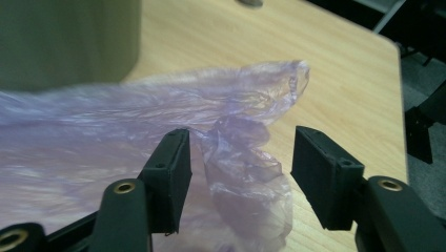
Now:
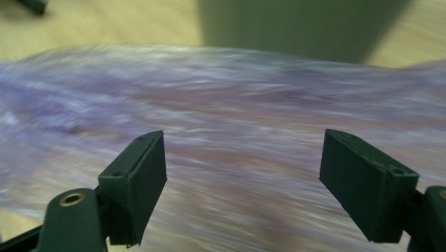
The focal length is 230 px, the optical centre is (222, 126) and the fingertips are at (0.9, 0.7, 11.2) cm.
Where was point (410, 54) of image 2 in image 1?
[171, 56]
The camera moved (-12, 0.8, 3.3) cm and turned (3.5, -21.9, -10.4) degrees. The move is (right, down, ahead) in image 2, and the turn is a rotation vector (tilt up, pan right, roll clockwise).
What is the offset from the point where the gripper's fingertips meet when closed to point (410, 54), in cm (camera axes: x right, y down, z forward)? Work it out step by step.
Same point in image 1: (171, 56)
Lens distortion: small
With the camera's turn undone = (171, 56) rotated by (-3.5, 21.9, 10.4) degrees = (272, 71)
Shift in x = 272 - 410 = -138 px
Pixels from centre = 272 - 222 = 50 px
Depth = (focal length * move right - pixels from centre * move ahead) / shift = (230 * (-12) - 50 * 3.3) / (-138) = (-2760 - 165) / (-138) = -2925 / (-138) = 21.2 cm
Right of the camera ~ 17.6 cm
Down from the camera ~ -6.7 cm
Offset = (right, down, depth) - fingertips = (17.6, -6.7, 21.2) - (0.9, 0.7, 11.2) = (16.7, -7.4, 10.0) cm
Would the fingertips close on that exact spot? no
